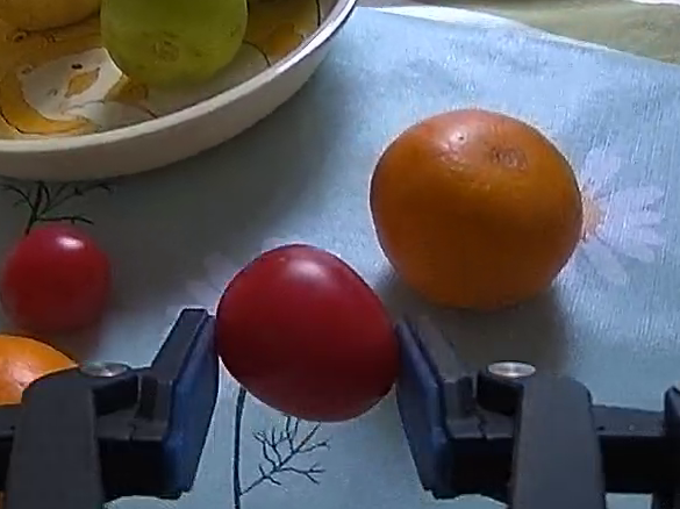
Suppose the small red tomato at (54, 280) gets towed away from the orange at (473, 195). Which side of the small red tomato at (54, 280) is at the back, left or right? right
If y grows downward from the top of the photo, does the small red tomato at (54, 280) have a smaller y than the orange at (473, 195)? no
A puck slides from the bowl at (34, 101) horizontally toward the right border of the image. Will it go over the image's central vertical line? yes
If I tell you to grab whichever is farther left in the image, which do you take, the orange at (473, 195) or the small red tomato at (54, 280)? the small red tomato
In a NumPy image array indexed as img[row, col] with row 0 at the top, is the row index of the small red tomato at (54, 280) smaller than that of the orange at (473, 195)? no
